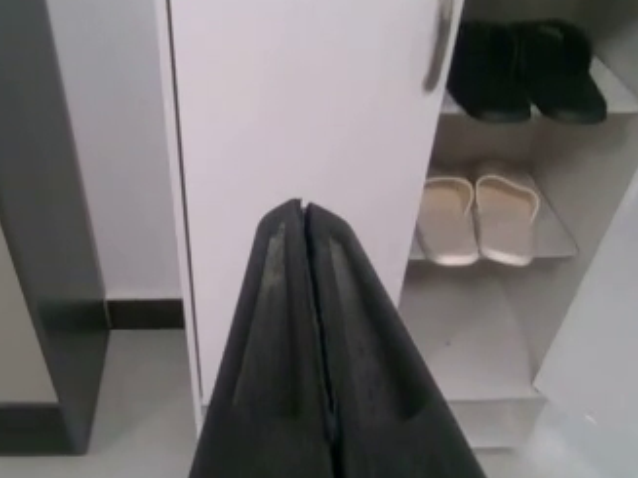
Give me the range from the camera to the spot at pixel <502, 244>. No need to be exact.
82 centimetres
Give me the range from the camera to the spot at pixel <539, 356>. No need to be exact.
93 centimetres
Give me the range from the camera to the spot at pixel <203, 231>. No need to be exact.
67 centimetres
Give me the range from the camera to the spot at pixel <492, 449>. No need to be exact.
101 centimetres
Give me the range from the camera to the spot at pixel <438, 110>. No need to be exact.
61 centimetres
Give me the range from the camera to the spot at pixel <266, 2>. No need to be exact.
52 centimetres
